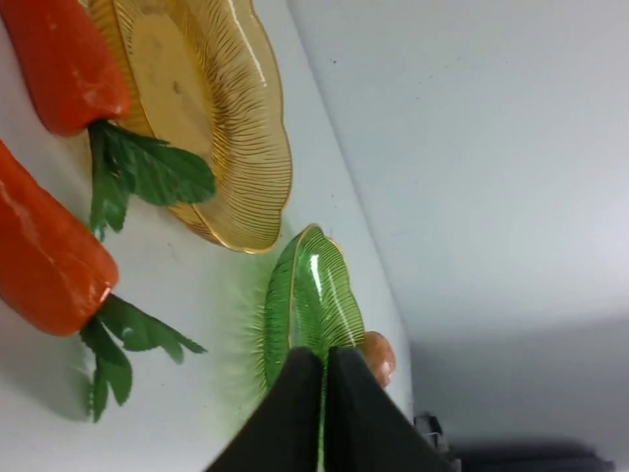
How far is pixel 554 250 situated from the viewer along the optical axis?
1004 millimetres

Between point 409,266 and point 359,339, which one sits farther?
point 409,266

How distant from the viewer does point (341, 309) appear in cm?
62.0

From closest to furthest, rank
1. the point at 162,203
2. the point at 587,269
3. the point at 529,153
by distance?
the point at 162,203
the point at 529,153
the point at 587,269

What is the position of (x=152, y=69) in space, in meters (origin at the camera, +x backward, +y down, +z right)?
(-0.382, -0.107, -0.104)

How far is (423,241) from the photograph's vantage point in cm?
103.9

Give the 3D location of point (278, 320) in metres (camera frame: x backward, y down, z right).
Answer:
(-0.482, 0.070, -0.030)

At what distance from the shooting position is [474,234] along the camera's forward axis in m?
1.006

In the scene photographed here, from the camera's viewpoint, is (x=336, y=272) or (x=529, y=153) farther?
(x=529, y=153)

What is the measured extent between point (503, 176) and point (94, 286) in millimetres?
772

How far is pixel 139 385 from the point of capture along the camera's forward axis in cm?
32.6

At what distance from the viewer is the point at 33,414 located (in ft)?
0.816

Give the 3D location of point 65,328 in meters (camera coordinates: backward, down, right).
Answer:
(-0.242, 0.038, -0.102)

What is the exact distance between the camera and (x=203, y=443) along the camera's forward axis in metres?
0.386

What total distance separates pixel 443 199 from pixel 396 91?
0.219 m

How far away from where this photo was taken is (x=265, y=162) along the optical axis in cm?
49.5

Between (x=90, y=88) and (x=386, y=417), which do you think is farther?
(x=90, y=88)

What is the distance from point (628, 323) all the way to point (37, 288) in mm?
1125

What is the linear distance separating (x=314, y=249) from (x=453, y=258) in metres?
0.548

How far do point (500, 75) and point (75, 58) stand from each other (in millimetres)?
632

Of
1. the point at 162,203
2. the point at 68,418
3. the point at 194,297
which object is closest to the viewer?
the point at 68,418

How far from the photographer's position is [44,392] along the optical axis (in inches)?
10.13

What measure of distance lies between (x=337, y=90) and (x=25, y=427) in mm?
669
